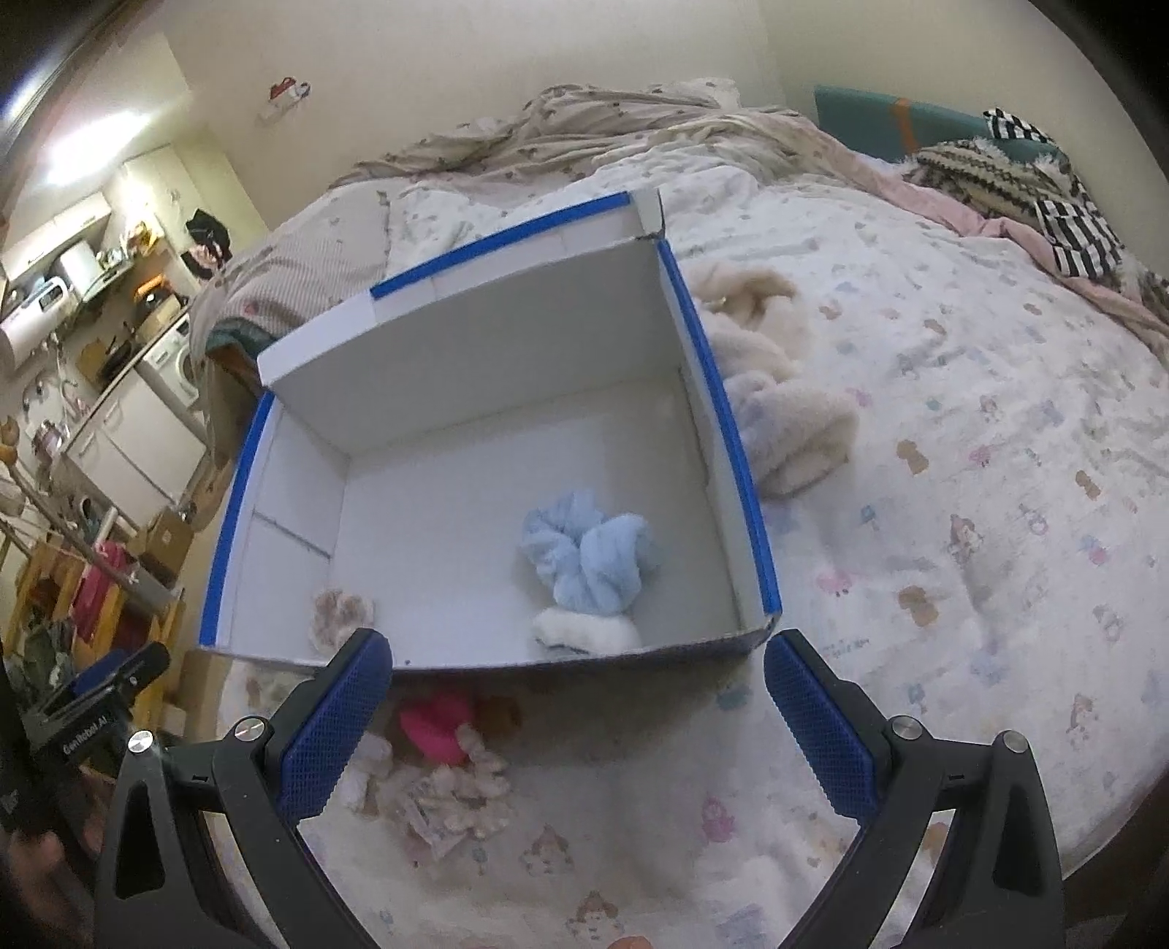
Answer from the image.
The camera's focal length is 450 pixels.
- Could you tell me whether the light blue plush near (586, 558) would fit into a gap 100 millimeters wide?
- Yes
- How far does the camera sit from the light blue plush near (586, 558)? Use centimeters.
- The range from the camera to the light blue plush near (586, 558) is 24.0 centimeters.
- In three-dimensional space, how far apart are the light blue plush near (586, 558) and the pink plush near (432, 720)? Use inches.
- The vector from the light blue plush near (586, 558) to the pink plush near (432, 720) has a length of 5.0 inches.
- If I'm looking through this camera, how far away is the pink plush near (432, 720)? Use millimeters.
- The depth of the pink plush near (432, 720) is 222 millimeters.
